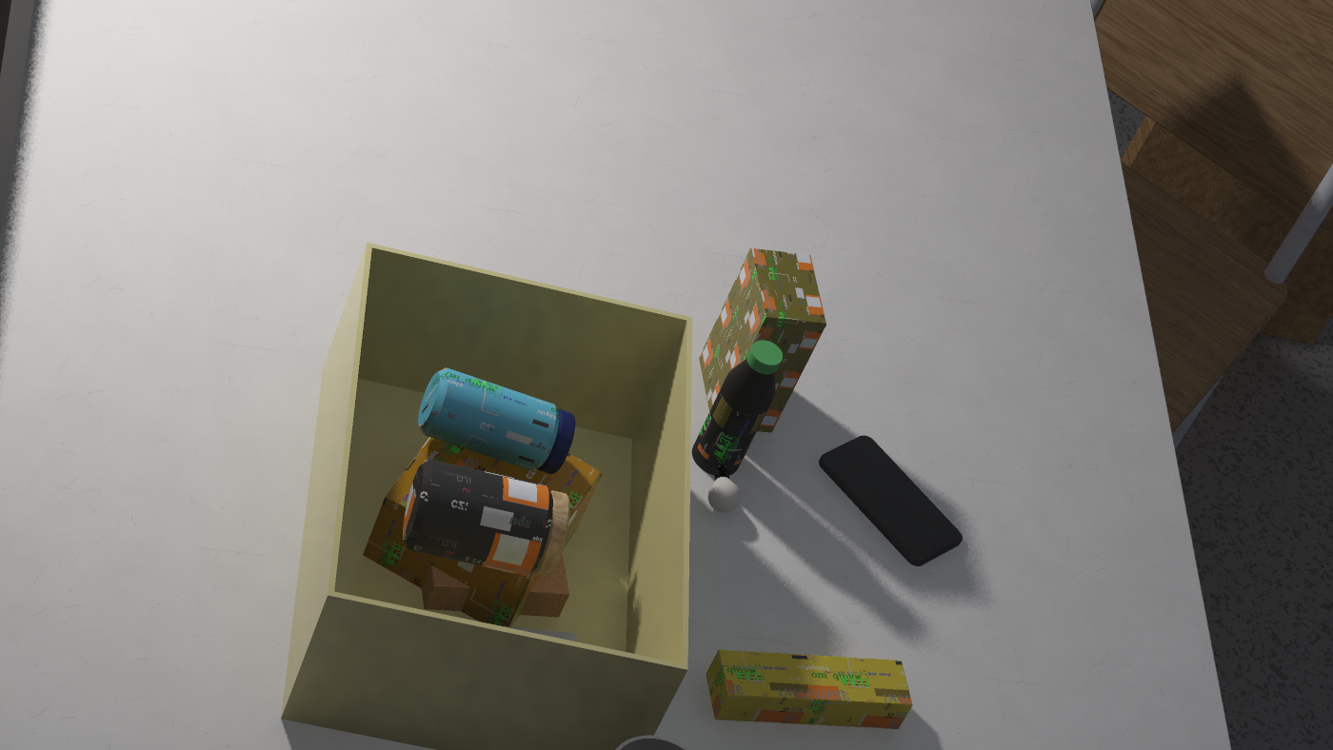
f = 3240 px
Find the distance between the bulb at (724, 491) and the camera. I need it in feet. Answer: Roughly 9.8 feet.
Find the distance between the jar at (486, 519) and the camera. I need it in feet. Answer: Roughly 8.8 feet.
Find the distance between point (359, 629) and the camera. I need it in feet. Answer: Roughly 8.5 feet.
